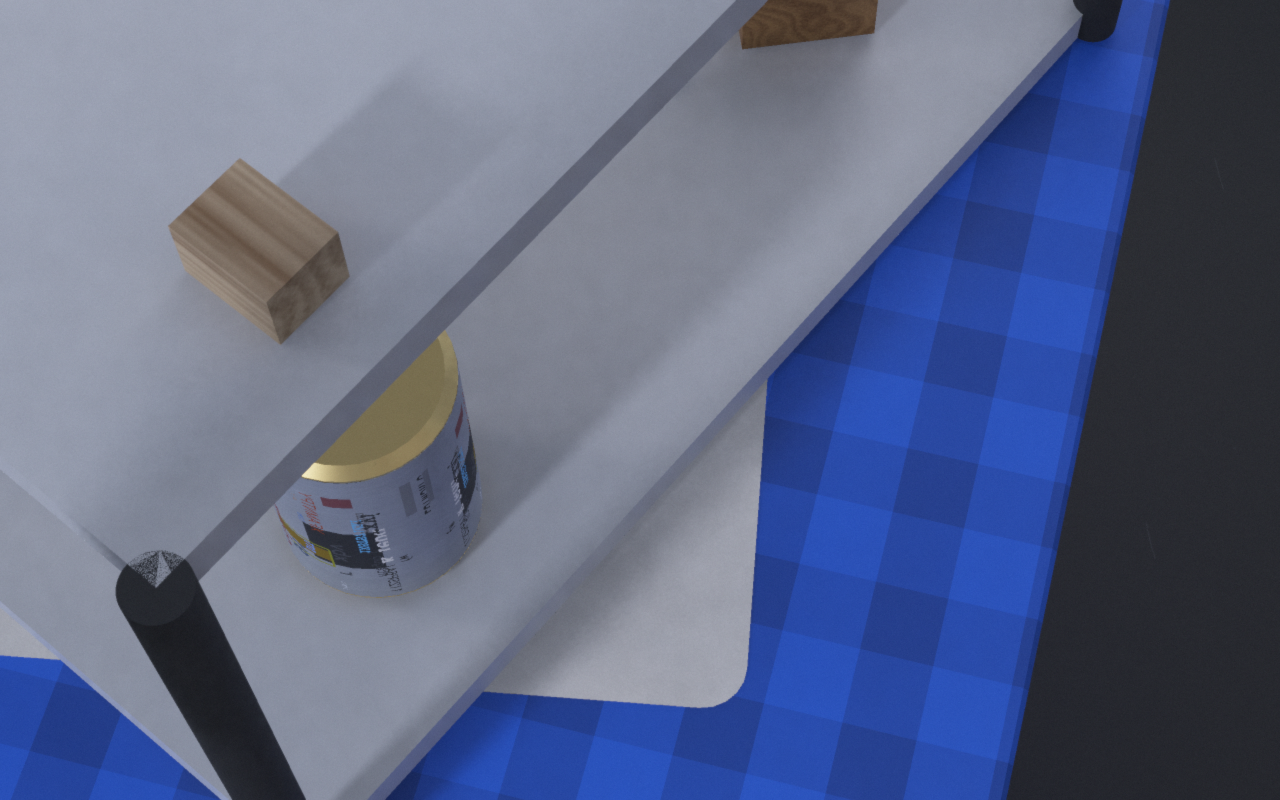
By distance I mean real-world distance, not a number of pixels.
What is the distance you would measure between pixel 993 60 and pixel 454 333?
246mm

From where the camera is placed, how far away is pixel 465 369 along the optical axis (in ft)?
3.023

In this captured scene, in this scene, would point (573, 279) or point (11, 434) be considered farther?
point (573, 279)

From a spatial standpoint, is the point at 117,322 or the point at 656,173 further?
the point at 656,173

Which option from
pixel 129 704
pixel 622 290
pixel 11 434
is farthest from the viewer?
pixel 622 290

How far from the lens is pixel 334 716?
2.827 ft

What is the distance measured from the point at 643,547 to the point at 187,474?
1.023 ft

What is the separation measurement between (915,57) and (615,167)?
13.1 cm

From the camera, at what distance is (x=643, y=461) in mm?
903

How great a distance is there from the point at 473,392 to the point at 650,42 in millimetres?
270

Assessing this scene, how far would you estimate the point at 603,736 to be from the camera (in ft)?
2.868

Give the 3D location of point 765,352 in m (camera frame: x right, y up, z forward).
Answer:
(0.048, 0.018, 0.922)

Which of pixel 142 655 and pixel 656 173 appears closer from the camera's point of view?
pixel 142 655

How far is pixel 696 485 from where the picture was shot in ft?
3.006

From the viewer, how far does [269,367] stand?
63.2 centimetres

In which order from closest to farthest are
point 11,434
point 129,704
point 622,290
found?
point 11,434 < point 129,704 < point 622,290

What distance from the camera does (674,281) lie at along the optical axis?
0.936m

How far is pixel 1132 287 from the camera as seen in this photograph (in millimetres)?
1858

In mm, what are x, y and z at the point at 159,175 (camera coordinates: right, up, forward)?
(-130, 61, 658)

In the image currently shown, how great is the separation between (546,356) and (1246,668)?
946 millimetres

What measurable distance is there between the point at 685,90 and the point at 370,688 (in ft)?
0.908

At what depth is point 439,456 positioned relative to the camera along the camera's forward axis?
2.641ft

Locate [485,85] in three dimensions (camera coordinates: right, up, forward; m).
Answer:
(-0.043, 0.087, 0.669)
